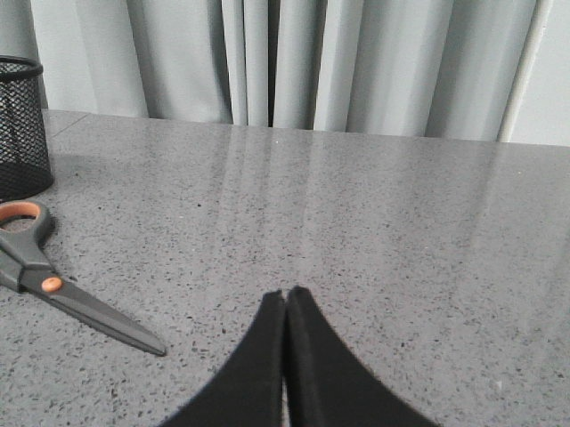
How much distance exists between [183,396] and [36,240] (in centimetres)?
15.4

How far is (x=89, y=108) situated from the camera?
59.0 centimetres

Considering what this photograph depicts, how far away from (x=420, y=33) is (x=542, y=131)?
0.222 metres

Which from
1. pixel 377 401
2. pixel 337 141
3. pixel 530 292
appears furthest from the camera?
pixel 337 141

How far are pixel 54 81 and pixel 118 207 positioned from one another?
0.331 m

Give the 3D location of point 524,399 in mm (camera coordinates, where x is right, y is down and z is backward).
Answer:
(109, 90, -203)

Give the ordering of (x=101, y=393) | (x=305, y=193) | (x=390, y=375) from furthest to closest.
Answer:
(x=305, y=193)
(x=390, y=375)
(x=101, y=393)

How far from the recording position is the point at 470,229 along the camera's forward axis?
35.7 centimetres

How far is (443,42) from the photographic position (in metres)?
0.587

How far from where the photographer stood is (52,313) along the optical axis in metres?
0.232

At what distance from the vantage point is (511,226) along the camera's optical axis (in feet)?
1.207

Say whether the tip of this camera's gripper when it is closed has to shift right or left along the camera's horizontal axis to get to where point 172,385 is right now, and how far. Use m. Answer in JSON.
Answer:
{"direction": "left", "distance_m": 0.053}

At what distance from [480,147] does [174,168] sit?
15.54 inches

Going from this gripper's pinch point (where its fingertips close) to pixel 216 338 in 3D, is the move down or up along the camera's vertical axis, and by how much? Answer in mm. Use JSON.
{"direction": "down", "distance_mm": 37}

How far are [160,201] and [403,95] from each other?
390mm

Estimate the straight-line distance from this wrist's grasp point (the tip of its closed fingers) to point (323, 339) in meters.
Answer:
0.032

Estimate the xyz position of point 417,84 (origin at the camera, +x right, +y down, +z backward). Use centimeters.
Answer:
(17.6, -16.4, -60.0)

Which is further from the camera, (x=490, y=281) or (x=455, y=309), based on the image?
(x=490, y=281)

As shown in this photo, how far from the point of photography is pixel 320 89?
60.4cm

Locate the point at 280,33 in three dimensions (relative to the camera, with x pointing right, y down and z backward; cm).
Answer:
(-1.1, -22.7, -58.1)

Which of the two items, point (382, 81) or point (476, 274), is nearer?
point (476, 274)

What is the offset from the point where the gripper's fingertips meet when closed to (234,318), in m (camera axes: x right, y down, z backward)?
(-0.030, 0.030, -0.122)

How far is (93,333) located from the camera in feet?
0.727

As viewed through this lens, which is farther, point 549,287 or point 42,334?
point 549,287

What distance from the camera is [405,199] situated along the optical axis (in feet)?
1.322

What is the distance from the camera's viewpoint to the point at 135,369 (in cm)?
20.3

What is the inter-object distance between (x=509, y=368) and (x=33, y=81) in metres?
0.371
